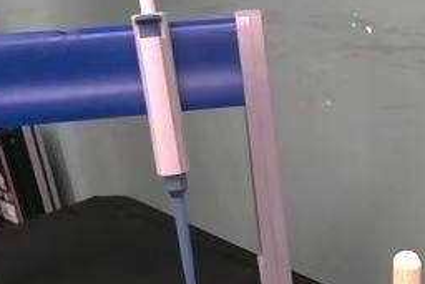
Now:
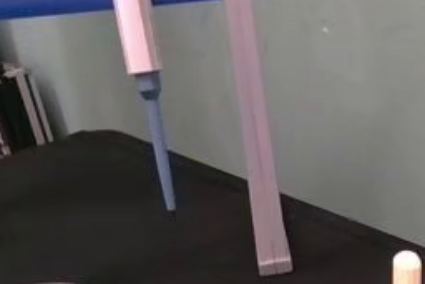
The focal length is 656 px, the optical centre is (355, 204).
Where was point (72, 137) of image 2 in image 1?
[85, 202]
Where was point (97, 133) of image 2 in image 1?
[110, 199]
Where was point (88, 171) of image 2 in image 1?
[104, 241]
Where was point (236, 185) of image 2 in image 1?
[243, 257]
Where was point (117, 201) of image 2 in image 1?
[133, 274]
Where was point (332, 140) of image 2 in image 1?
[333, 205]
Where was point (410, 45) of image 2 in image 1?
[410, 123]
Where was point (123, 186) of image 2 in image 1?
[138, 258]
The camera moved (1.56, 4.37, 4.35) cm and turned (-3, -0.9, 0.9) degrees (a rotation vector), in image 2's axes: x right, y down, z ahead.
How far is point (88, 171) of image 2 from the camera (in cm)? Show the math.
Match in image 1: (104, 241)
Lens distortion: small
Corrected for the turn = (104, 241) rotated by (3, 0.9, -0.9) degrees = (117, 210)
Shift in y = 210 - 171 = 39 px
Pixels from centre = 210 - 204 = 6 px
Depth = (focal length * move down - pixels from centre * move ahead) / shift = (656 * 4.37 - 6 * 4.35) / 39 = (2866.72 - 26.1) / 39 = 2840.62 / 39 = 72.8 cm
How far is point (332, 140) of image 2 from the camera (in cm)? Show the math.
Match in image 1: (333, 205)
Lens distortion: small
Corrected for the turn = (333, 205) rotated by (3, 0.9, -0.9) degrees = (343, 171)
Shift in y = 171 - 140 = 31 px
Pixels from centre = 171 - 204 = -33 px
Depth = (focal length * move down - pixels from centre * move ahead) / shift = (656 * 4.37 - (-33) * 4.35) / 31 = (2866.72 - (-143.55)) / 31 = 3010.27 / 31 = 97.1 cm
